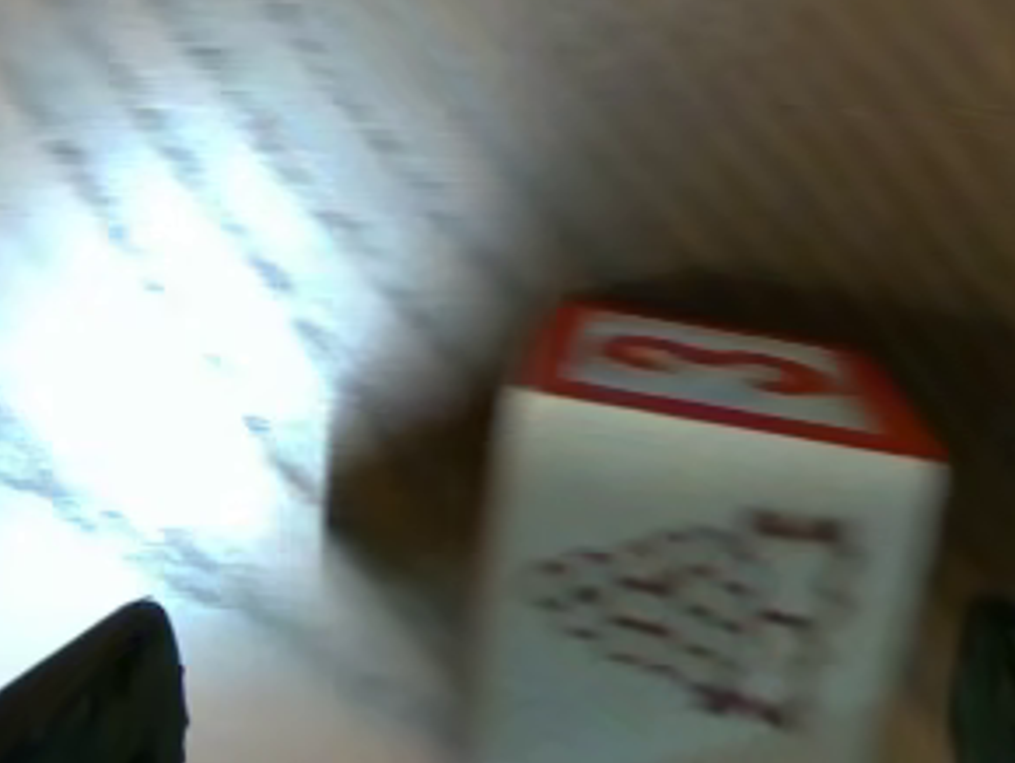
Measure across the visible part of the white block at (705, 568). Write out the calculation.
Actual size ≈ 3.1 cm
Opposite edges: (491, 527), (914, 609)
Apparent size = √((914 - 491)² + (609 - 527)²) = 431 px
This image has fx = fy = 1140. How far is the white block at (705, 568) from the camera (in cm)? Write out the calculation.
Depth = focal length · actual size / apparent size = 1140 · 3.1 / 431 = 8.2 cm
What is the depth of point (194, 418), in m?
0.113
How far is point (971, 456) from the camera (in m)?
0.106
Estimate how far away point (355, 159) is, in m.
0.106
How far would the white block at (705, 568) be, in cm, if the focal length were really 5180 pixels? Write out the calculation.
Depth = focal length · actual size / apparent size = 5180 · 3.1 / 431 = 37.3 cm
